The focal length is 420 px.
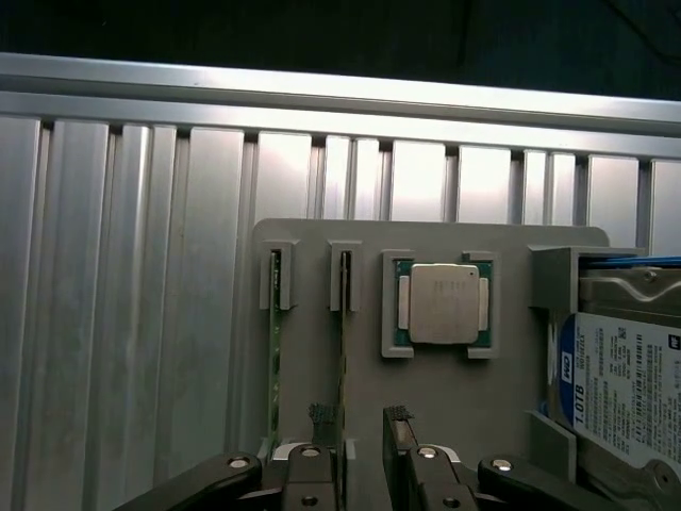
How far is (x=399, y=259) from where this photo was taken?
22.9 cm

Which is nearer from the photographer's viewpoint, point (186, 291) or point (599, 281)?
point (599, 281)

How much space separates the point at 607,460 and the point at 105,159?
0.986 feet

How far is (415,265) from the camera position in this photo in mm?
226

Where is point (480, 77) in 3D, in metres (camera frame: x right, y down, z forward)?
(0.382, -0.497, 1.129)

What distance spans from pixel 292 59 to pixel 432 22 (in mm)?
397

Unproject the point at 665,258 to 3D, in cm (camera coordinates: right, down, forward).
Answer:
(13.2, -0.1, 16.7)

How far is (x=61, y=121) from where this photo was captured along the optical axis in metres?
0.242

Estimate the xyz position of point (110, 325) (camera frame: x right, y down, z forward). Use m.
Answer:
(-0.132, 0.037, 0.239)

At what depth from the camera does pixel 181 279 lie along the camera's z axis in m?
0.242

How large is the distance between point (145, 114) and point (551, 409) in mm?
285

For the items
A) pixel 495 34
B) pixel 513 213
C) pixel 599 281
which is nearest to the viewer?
pixel 599 281

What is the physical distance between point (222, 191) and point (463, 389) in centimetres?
17.9

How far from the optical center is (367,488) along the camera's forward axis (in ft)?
0.763

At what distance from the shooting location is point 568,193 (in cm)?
25.1

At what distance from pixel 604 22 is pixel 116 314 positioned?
4.744ft

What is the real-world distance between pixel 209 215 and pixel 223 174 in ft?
0.085

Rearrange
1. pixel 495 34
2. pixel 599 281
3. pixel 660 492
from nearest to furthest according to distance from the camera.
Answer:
1. pixel 660 492
2. pixel 599 281
3. pixel 495 34

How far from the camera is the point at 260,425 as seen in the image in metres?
0.237

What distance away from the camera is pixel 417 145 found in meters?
0.249

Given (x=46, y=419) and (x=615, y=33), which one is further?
(x=615, y=33)

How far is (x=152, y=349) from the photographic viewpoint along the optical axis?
0.240 metres

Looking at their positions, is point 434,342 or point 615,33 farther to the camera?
point 615,33
